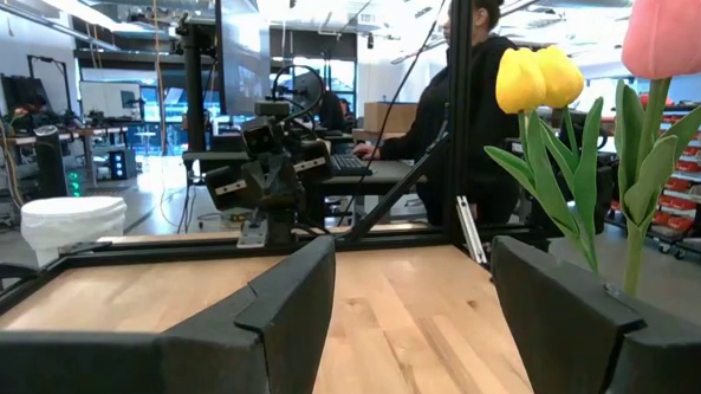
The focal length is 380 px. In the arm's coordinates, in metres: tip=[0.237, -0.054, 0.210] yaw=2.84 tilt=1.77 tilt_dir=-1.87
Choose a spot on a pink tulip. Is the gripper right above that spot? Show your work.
Pink tulip: at (688, 7)
Where the gripper would land: below the image
Gap right in the image ≈ 0.115 m
Gap up in the image ≈ 0.059 m
Image right, in the arm's axes = (cos(yaw), sin(yaw)) = (cos(2.84), sin(2.84)) = (-0.955, 0.297)
Image up, in the arm's axes = (-sin(yaw), cos(yaw)) = (-0.297, -0.955)
Move = gap right × image right + gap up × image up = 0.115 × (-0.955, 0.297) + 0.059 × (-0.297, -0.955) = (-0.127, -0.022) m
New position = tip + move = (0.237, -0.054) + (-0.127, -0.022) = (0.110, -0.076) m
Distance to move = √((-0.127)² + (-0.022)²) = 0.129 m
Lined up (within 0.02 m)? 0.129 ≥ 0.02, so no
